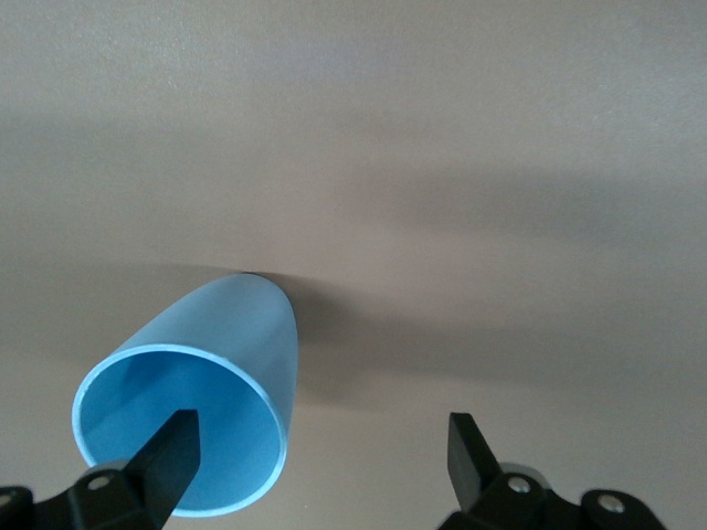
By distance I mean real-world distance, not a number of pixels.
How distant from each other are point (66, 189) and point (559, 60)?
0.854ft

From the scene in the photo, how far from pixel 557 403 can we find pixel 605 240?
0.105 metres

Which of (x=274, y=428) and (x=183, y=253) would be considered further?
(x=183, y=253)

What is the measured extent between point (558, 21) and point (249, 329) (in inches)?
7.72

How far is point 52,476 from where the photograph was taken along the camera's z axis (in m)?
0.293

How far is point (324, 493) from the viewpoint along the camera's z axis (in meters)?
0.291

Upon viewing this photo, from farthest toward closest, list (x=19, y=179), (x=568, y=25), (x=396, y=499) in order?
(x=396, y=499) → (x=19, y=179) → (x=568, y=25)

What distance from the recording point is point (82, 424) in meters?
0.151

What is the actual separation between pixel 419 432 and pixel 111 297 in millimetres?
205

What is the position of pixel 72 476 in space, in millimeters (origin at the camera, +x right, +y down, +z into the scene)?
(-197, 146, 294)

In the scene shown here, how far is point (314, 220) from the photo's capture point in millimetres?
229

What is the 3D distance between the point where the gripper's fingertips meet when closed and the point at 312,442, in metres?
0.127

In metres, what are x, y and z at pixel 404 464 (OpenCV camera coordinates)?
(0.032, 0.130, 0.280)

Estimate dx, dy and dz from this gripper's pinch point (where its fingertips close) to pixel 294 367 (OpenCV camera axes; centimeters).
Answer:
(-1.7, -1.5, 2.9)

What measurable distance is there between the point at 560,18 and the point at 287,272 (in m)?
0.183

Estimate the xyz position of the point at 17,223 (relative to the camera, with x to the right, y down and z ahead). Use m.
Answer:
(-0.189, -0.024, 0.235)

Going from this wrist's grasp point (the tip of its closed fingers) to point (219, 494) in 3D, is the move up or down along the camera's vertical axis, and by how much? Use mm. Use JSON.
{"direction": "down", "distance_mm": 34}

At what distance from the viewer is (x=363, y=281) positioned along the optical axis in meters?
0.240

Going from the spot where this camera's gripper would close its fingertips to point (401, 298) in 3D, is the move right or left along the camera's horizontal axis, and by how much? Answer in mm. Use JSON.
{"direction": "right", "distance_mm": 36}

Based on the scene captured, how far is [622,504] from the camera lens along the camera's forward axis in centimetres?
9.4

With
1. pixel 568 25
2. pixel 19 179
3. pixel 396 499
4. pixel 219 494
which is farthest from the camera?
pixel 396 499

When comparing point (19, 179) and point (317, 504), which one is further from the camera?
point (317, 504)

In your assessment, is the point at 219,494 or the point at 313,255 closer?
the point at 219,494

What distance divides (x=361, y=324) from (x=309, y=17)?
0.525 feet

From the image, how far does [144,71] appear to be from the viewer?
8.19 inches

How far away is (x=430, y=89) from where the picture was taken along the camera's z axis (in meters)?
0.207

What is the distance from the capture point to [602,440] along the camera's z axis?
26.9cm
